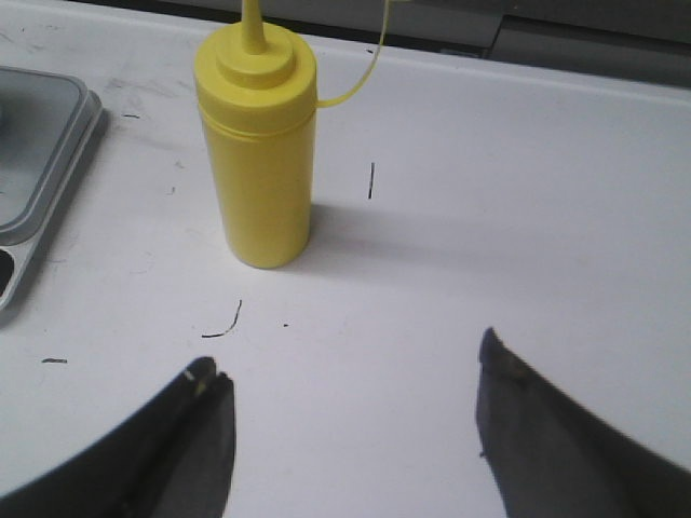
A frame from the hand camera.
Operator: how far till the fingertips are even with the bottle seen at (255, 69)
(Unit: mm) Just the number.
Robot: 162
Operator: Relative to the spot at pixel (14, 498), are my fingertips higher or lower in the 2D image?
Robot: higher
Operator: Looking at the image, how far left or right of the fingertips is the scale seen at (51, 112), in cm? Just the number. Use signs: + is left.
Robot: +21.9
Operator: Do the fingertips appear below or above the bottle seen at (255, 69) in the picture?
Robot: below
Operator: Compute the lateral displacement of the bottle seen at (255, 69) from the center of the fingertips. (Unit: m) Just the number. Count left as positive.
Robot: +0.045
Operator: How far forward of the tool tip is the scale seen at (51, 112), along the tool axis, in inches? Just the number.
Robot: 12.0
